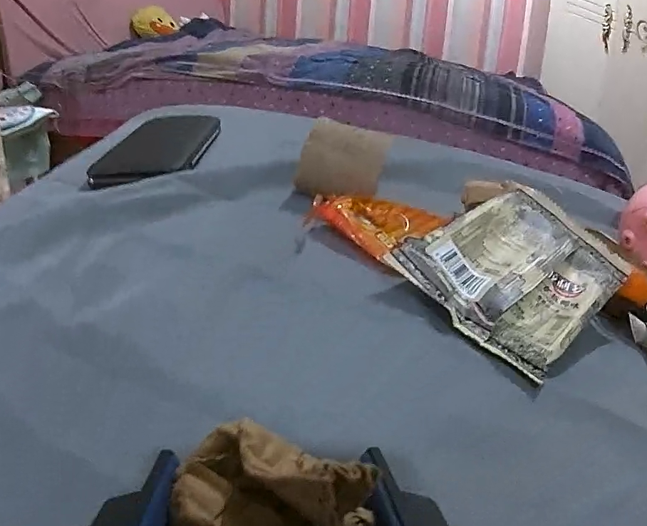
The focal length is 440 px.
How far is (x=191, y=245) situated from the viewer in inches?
9.30

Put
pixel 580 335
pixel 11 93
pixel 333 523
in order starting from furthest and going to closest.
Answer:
pixel 11 93 → pixel 580 335 → pixel 333 523

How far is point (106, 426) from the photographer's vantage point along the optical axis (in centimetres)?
12.9

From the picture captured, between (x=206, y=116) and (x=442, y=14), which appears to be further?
(x=442, y=14)

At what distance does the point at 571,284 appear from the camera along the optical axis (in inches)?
8.34

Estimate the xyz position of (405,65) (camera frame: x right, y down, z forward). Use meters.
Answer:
(0.258, -0.603, 1.222)

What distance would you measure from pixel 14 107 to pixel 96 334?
38.84 inches

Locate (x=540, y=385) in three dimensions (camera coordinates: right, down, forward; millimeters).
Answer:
(97, 49, 171)

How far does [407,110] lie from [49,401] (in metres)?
1.163

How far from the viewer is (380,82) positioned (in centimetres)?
116.6

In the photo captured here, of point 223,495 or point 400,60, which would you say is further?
point 400,60

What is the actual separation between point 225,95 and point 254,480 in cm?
132.3

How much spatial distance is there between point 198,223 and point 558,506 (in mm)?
237

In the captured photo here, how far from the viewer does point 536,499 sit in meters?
0.123

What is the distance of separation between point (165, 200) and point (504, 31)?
3094 millimetres

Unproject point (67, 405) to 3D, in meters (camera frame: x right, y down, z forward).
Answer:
(-0.093, 0.049, 0.133)

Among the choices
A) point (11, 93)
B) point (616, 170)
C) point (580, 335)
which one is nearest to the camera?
point (580, 335)

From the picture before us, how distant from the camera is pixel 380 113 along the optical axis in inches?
46.00

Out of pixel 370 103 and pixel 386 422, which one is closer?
pixel 386 422

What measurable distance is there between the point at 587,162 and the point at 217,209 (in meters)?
1.126

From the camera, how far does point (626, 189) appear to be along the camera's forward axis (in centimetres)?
101.5

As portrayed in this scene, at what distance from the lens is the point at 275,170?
0.321m

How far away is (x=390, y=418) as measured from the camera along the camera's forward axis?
0.149 metres
